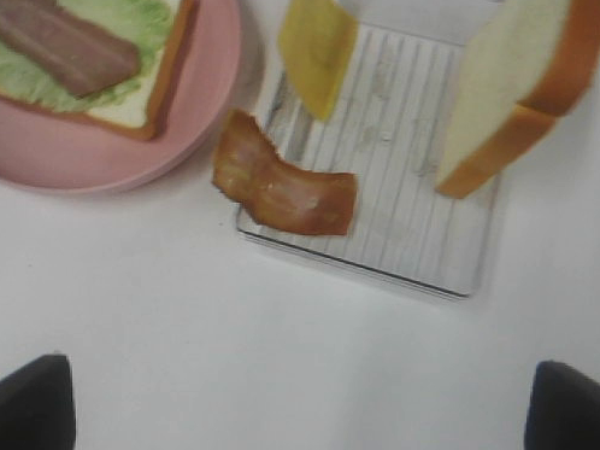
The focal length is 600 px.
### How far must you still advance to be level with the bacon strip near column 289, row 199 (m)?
0.231m.

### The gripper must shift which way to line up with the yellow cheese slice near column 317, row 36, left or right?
Right.

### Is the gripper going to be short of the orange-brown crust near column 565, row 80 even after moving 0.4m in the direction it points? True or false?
False.

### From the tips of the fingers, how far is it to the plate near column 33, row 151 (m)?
0.320m.

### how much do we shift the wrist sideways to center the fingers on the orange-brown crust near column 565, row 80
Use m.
Right: 0.109m.

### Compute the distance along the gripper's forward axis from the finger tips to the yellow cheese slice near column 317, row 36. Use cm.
28.2cm.

